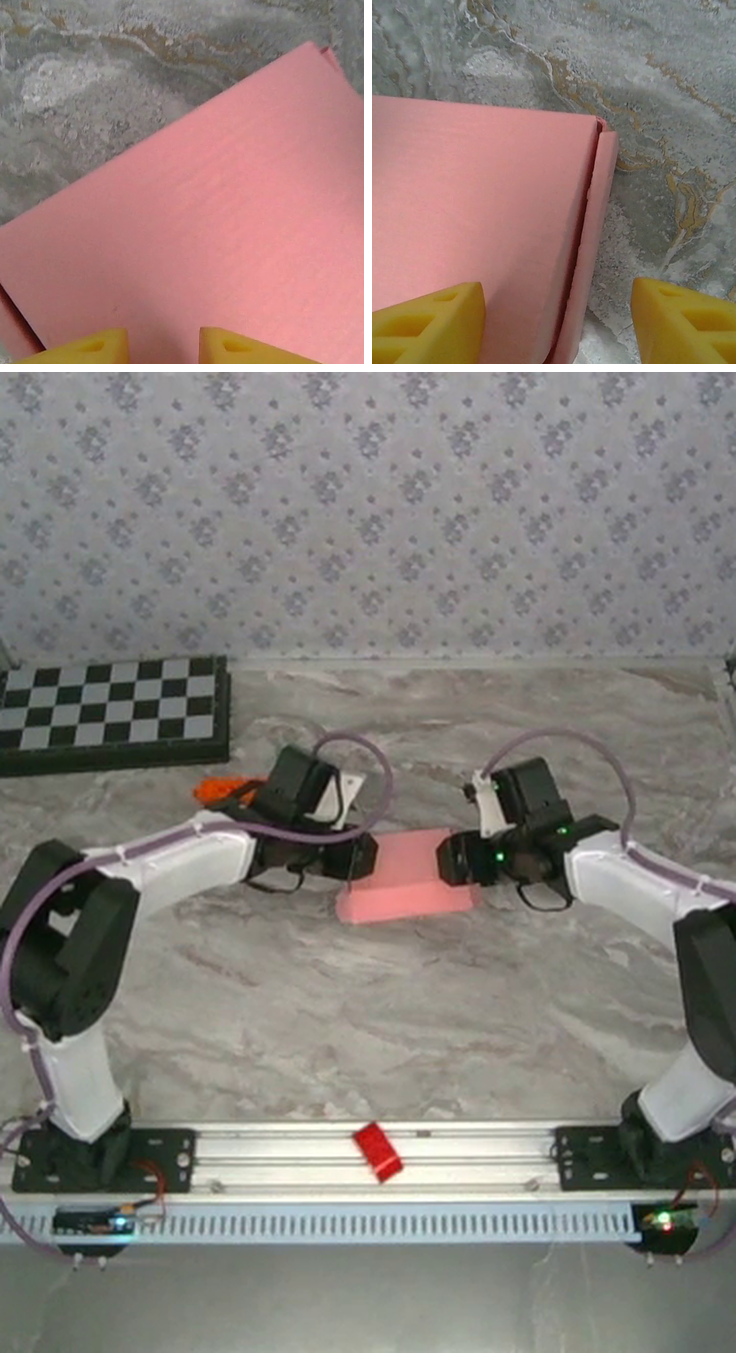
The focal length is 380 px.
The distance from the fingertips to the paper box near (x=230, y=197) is five centimetres.
